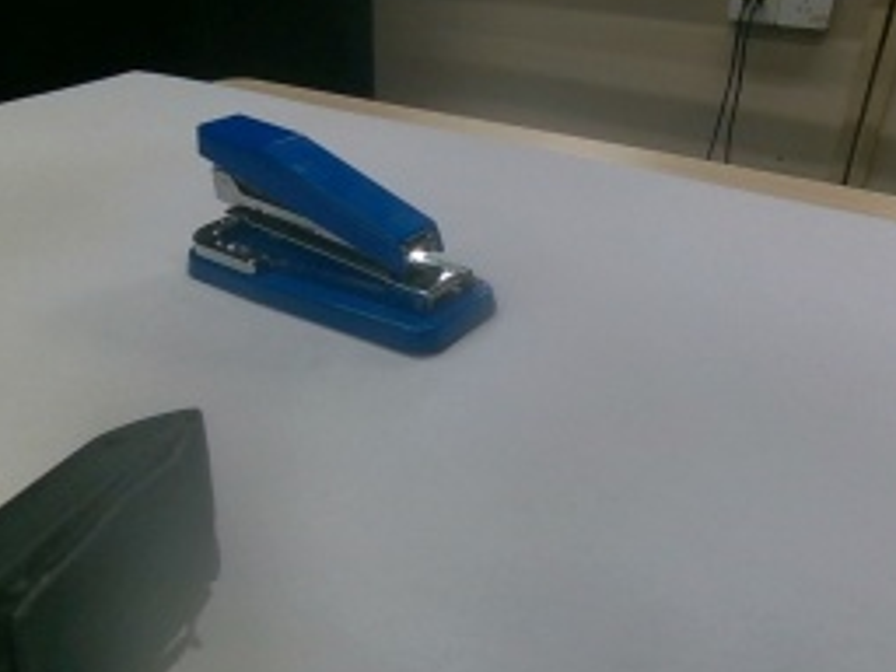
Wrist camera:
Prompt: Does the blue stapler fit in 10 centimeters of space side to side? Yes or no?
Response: yes

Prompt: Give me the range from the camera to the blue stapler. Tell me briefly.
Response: 29.4 centimeters from the camera.

